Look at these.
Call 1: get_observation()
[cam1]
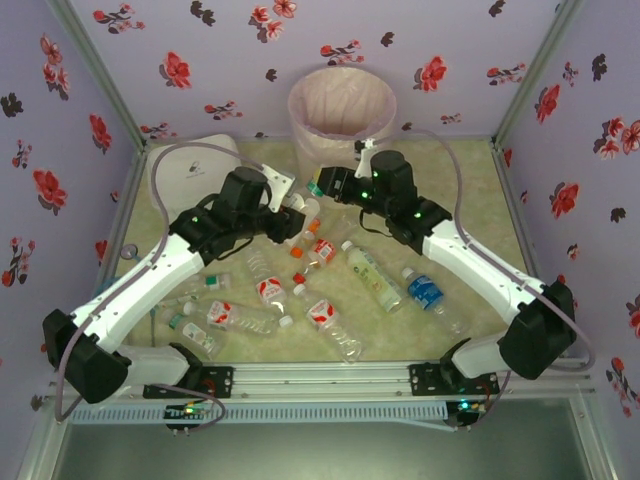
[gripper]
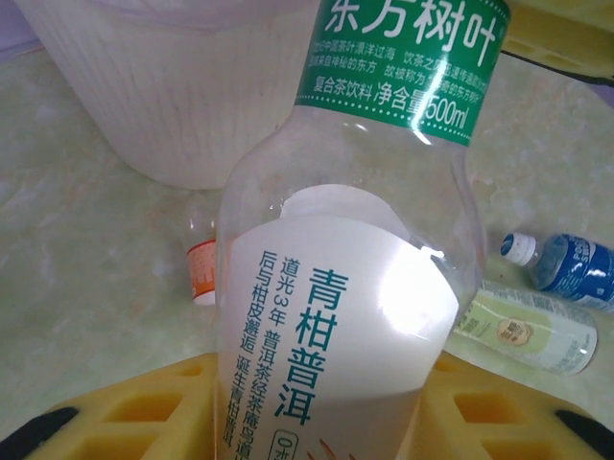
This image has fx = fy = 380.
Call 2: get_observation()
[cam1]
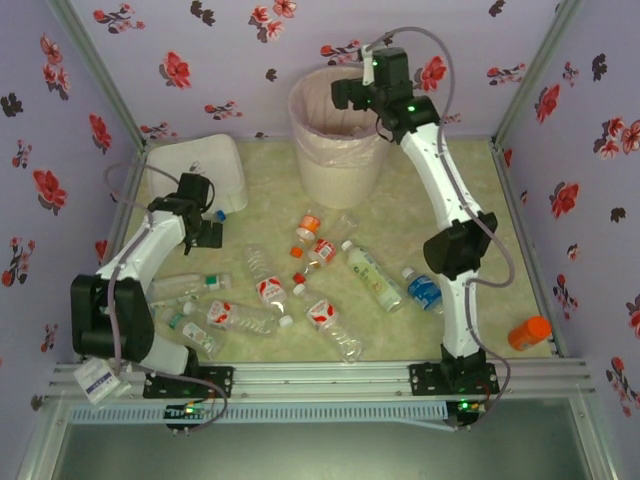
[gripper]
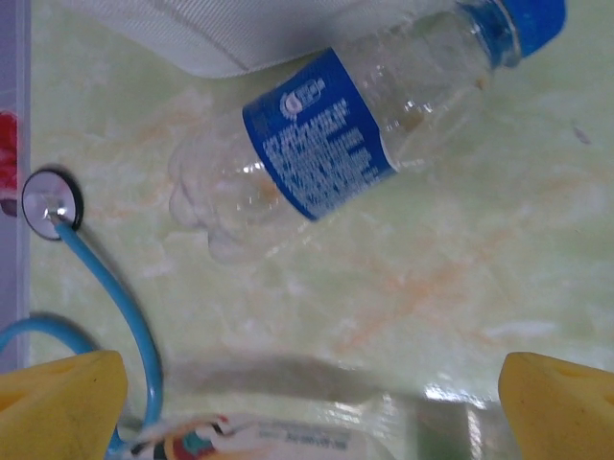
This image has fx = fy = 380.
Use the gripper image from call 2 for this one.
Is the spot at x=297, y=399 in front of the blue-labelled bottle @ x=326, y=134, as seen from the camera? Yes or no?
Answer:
No
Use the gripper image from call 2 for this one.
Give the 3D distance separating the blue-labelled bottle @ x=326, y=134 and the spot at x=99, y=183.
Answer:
16.7 cm
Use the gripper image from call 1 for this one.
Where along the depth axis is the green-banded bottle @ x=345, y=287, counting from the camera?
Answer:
6.4 cm
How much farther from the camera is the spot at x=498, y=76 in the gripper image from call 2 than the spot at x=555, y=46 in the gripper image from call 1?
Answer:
7.7 cm
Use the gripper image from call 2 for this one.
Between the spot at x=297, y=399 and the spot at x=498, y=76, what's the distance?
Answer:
18.7 cm
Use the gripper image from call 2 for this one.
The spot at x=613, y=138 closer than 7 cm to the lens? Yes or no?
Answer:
No
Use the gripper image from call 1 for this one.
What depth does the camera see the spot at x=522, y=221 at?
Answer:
42.9 cm
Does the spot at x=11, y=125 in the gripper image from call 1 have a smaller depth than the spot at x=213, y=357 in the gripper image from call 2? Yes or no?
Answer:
No
